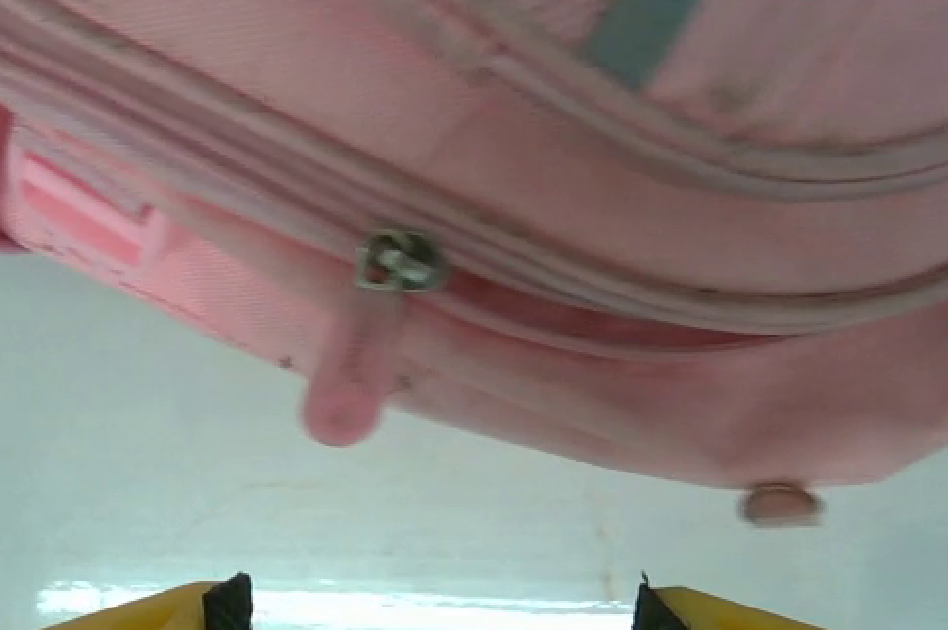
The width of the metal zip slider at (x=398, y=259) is 1.3 cm.
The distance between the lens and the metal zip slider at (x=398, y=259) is 11.8 cm.
